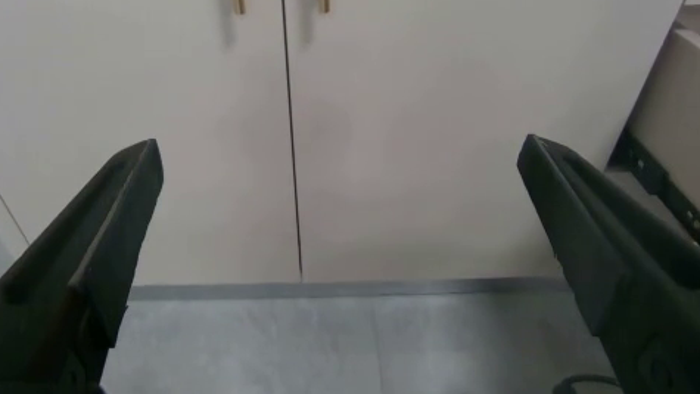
Measured from the camera, the closer of the spot at pixel column 644, row 104 and the grey floor at column 324, row 346 is the spot at pixel column 644, row 104.
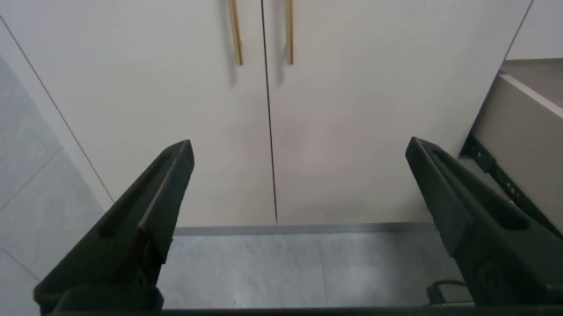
Measured from the camera, the closer of the closed cabinet doors at column 353, row 114 and the spot at pixel column 230, row 277 is the closed cabinet doors at column 353, row 114.
